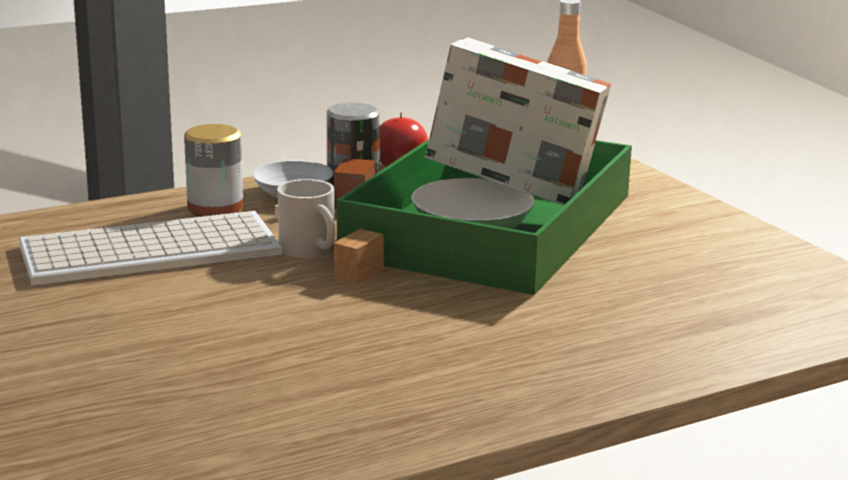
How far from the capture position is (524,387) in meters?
1.416

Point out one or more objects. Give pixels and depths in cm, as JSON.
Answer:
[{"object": "bowl", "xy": [474, 201], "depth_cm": 186.1}, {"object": "mug", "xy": [306, 218], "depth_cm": 170.5}]

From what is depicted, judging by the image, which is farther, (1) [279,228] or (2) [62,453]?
(1) [279,228]

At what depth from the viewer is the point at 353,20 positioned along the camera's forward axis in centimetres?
629.3

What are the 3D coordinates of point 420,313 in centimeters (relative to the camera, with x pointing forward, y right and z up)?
(157.8, -0.4, -8.3)

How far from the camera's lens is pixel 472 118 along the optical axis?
71.39 inches

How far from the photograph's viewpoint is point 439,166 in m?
1.973

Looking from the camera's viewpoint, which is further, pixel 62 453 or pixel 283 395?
pixel 283 395

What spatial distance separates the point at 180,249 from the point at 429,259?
0.305m

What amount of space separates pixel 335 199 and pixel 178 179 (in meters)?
2.454

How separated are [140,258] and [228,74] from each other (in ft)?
12.475

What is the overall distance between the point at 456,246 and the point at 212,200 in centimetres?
36.7

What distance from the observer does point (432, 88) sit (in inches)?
207.11

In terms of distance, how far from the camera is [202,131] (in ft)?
6.010

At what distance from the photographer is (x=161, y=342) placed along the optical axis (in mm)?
1497

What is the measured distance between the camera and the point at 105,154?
335.3 centimetres

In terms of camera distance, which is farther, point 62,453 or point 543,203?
point 543,203

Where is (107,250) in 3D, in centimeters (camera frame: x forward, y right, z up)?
(169.0, -38.3, -1.3)
